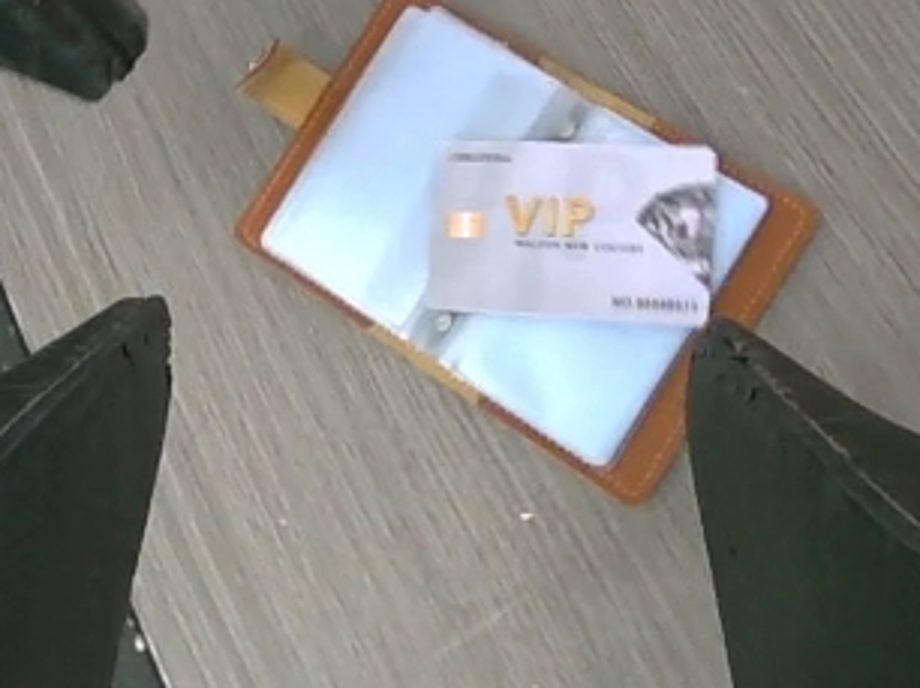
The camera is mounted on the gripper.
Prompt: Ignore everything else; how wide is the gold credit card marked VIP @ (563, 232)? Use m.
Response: 0.052 m

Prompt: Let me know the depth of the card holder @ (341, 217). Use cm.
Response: 37.9 cm

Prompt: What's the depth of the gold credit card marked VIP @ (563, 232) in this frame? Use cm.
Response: 35.7 cm

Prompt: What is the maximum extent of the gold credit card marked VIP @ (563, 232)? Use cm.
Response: 8.3 cm

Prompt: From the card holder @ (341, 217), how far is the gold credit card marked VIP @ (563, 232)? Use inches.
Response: 2.9 in

